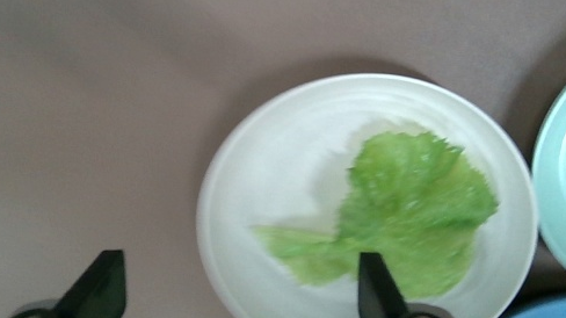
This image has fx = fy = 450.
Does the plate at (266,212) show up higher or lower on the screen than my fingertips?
Higher
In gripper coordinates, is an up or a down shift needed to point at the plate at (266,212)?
Down
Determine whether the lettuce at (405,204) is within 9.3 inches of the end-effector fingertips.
Yes
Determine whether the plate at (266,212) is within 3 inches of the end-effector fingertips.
No
